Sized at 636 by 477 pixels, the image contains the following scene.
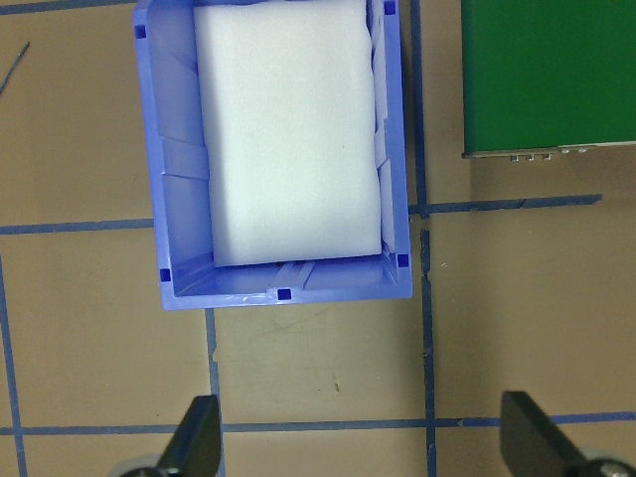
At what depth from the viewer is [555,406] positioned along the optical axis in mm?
494

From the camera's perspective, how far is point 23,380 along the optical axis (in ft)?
1.75

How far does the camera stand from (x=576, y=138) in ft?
1.30

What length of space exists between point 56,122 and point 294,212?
0.931 ft

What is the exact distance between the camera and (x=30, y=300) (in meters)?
0.52

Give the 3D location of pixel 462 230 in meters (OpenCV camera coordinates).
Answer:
(0.147, -0.009, 0.480)

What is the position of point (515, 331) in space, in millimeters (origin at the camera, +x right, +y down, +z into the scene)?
(205, 98, 488)

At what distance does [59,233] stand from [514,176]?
0.49 m

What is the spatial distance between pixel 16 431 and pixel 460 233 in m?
0.56

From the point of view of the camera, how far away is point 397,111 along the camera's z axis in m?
0.34

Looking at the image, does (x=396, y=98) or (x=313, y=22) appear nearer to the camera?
(x=396, y=98)

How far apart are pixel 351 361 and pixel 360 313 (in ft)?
0.18

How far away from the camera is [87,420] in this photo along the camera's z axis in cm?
53.2

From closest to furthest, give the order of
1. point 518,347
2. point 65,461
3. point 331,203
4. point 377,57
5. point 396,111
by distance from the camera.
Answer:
1. point 396,111
2. point 377,57
3. point 331,203
4. point 518,347
5. point 65,461

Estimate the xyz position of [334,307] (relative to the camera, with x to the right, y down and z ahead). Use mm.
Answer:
(13, 74, 498)

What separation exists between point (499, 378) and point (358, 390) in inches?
5.99

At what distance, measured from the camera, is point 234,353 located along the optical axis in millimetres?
511

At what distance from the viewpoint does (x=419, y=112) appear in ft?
1.54

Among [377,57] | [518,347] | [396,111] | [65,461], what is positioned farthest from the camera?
[65,461]

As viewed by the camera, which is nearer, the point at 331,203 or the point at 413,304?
the point at 331,203

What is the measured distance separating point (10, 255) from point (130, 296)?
0.15m

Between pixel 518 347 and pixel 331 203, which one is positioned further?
pixel 518 347

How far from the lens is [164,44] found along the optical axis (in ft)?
1.24
